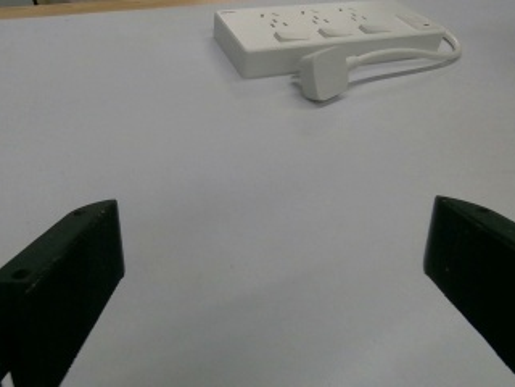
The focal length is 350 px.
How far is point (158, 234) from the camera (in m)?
0.183
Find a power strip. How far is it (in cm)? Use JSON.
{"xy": [266, 36], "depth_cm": 30.1}
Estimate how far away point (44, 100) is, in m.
0.256
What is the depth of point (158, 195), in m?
0.201
